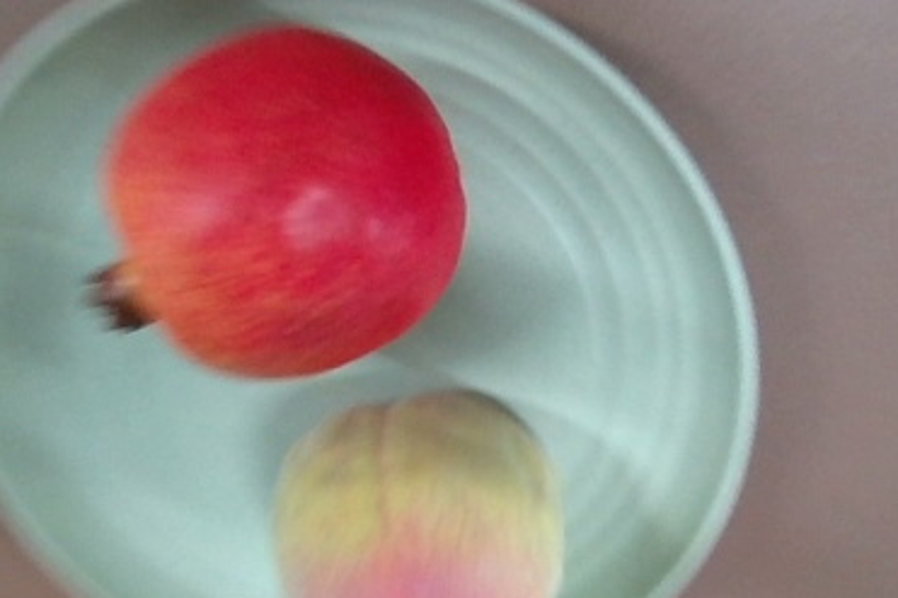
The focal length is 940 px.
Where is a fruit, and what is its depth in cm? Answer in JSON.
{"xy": [286, 204], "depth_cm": 18.3}
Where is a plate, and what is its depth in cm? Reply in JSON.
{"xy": [594, 311], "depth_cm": 24.7}
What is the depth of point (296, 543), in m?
0.24
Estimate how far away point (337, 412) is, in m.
0.28
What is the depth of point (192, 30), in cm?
22.9
